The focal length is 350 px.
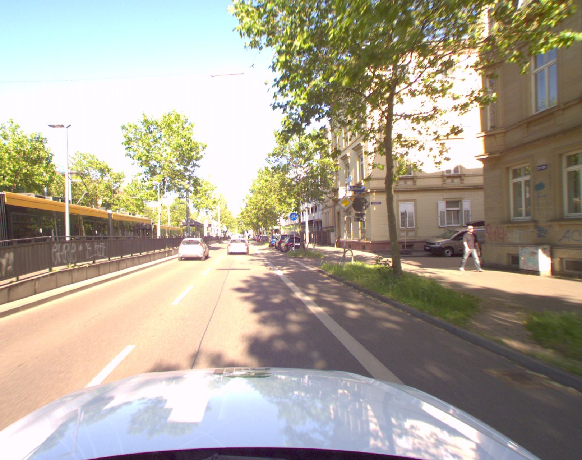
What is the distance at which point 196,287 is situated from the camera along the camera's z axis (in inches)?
397

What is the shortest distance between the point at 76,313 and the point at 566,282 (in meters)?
12.2

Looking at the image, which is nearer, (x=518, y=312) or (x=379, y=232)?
(x=518, y=312)

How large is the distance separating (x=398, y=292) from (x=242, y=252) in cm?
2182

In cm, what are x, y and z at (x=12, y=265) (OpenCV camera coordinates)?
(-640, 81, 707)

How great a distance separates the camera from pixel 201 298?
8.34 m

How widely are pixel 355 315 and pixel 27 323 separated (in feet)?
19.9

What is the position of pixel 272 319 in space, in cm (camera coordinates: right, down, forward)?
(-39, 163, 645)

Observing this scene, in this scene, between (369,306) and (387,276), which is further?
(387,276)

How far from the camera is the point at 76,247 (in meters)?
10.1

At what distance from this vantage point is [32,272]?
7782mm

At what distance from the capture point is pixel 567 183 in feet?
49.0

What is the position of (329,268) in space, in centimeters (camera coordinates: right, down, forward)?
(139, 152, 1415)

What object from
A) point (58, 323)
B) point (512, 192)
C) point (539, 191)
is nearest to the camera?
point (58, 323)

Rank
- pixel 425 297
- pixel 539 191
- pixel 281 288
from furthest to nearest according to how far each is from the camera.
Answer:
pixel 539 191, pixel 281 288, pixel 425 297

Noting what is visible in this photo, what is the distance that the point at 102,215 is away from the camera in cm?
2106

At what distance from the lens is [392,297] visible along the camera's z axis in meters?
8.29

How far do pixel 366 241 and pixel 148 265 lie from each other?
17369 millimetres

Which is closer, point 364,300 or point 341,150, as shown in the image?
point 364,300

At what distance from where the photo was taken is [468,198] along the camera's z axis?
2778 centimetres

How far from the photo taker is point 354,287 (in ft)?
34.4

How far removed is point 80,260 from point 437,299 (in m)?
10.2

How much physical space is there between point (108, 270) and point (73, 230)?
696 centimetres
